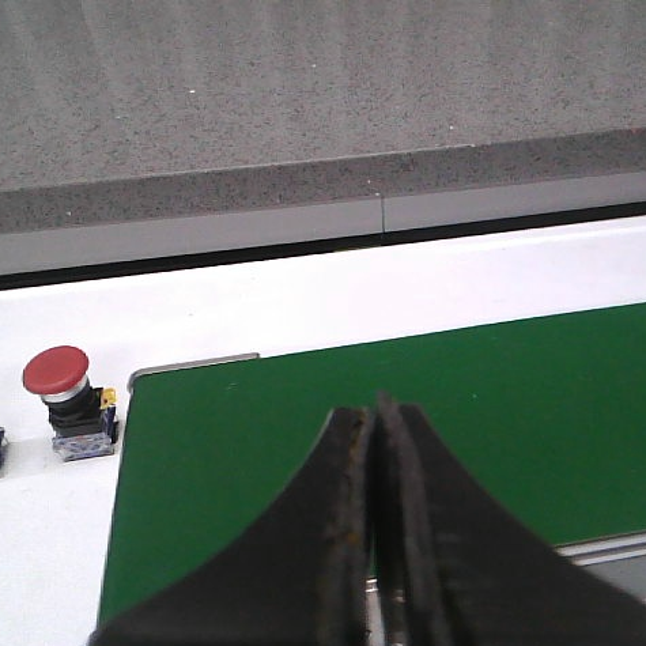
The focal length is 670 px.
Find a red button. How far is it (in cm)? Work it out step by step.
Location: (57, 367)
Opposite edges: (23, 369), (86, 369)
Apparent span = 86 − 23 = 63 px
Physical span ≈ 3.8 cm
Depth = focal length × physical span ÷ apparent span = 670 × 3.8 ÷ 63 = 40.4 cm
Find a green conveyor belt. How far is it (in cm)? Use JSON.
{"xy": [634, 418], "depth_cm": 36.6}
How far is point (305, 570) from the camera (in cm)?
6.9
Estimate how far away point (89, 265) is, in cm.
59.0
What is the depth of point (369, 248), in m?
0.607
